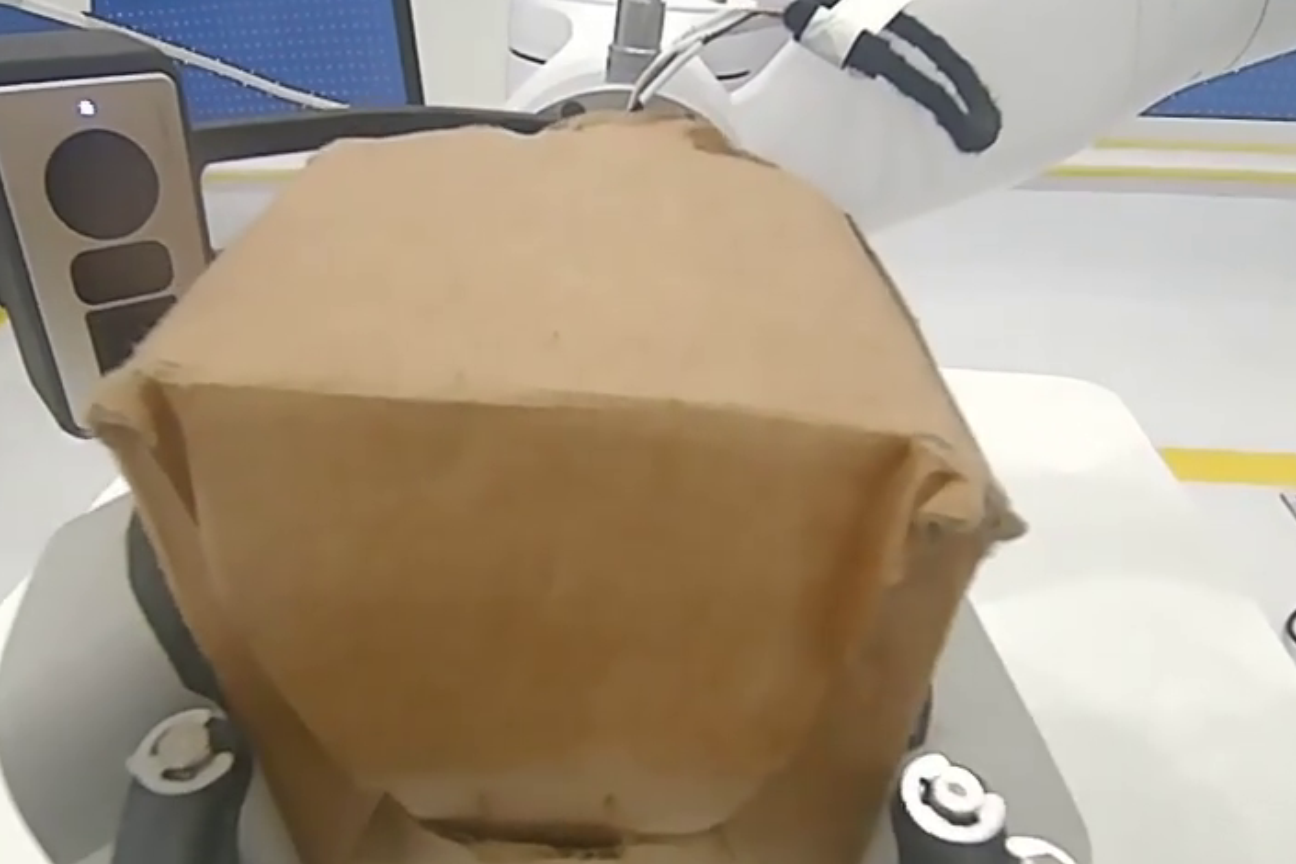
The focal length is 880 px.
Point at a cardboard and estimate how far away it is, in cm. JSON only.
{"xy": [568, 502], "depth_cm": 7.5}
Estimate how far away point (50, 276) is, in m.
0.15
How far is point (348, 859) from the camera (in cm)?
10.4
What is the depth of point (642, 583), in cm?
7.9
